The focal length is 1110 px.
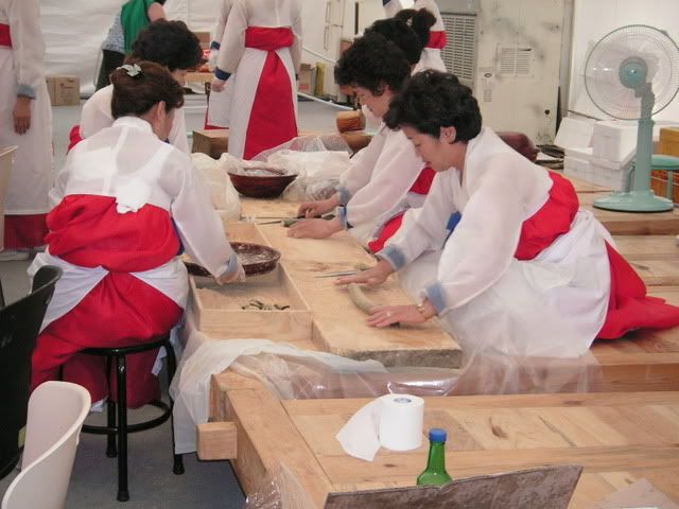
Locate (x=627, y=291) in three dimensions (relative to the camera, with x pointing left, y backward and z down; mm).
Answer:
(-847, -3250, 108)

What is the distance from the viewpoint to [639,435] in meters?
2.52

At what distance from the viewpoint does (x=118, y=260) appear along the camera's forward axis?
3010 millimetres

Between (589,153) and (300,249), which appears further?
(589,153)

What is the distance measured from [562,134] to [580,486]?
6353mm

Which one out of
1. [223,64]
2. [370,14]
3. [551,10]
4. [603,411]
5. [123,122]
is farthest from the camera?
[370,14]

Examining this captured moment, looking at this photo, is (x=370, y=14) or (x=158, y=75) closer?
(x=158, y=75)

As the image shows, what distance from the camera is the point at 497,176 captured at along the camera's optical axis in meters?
2.95

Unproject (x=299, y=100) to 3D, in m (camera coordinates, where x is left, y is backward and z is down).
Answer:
(0.44, -12.36, -1.73)

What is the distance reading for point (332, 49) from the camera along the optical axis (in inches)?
476

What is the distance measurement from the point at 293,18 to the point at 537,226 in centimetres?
302

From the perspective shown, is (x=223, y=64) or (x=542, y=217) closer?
(x=542, y=217)

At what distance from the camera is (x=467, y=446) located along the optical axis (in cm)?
243

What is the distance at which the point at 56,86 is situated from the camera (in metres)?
10.8

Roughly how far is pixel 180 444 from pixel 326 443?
0.67m

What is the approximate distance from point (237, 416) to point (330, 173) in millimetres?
2236

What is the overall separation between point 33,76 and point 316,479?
352 centimetres

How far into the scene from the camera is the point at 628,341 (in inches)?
125

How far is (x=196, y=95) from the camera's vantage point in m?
12.4

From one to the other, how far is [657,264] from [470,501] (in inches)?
115

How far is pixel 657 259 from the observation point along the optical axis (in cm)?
427

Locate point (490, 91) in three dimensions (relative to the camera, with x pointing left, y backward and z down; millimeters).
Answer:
(-1147, -8391, -1236)

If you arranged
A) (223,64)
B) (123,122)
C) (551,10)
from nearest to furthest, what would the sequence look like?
(123,122)
(223,64)
(551,10)
